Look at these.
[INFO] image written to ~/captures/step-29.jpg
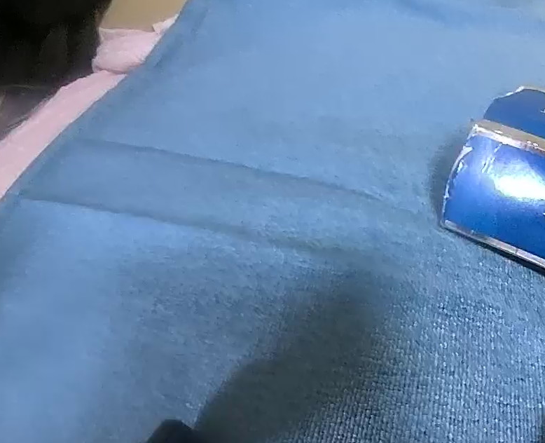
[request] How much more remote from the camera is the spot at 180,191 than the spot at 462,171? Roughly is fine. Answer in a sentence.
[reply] Taking the spot at 462,171 as the reference, the spot at 180,191 is farther away by 6 cm.
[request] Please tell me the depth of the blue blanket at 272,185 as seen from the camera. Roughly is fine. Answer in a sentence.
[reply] Measured from the camera, the blue blanket at 272,185 is 18 cm away.
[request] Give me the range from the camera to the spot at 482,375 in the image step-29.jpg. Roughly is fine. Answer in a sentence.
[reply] The z-distance from the camera to the spot at 482,375 in the image step-29.jpg is 11 cm.
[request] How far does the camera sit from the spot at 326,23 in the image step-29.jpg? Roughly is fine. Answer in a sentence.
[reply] Looking through the camera, the spot at 326,23 in the image step-29.jpg is about 34 cm away.
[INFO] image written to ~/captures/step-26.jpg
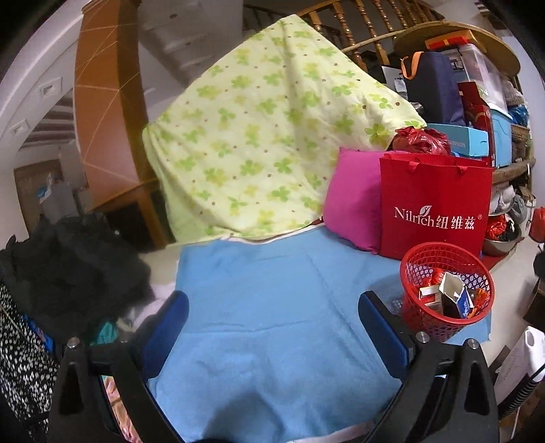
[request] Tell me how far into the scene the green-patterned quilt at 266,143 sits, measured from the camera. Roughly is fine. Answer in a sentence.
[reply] Seen from the camera, the green-patterned quilt at 266,143 lies at a depth of 113 cm.
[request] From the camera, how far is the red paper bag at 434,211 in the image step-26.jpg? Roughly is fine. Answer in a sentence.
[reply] Seen from the camera, the red paper bag at 434,211 in the image step-26.jpg lies at a depth of 42 cm.
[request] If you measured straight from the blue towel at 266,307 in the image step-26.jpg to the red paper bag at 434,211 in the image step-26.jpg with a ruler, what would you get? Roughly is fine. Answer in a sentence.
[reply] The actual distance between the blue towel at 266,307 in the image step-26.jpg and the red paper bag at 434,211 in the image step-26.jpg is close to 54 cm.
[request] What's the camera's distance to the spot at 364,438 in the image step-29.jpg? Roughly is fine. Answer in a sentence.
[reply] The spot at 364,438 in the image step-29.jpg is at a depth of 10 cm.
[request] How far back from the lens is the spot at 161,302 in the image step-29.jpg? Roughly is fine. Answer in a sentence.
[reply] Along the camera's viewing axis, the spot at 161,302 in the image step-29.jpg is 15 cm out.
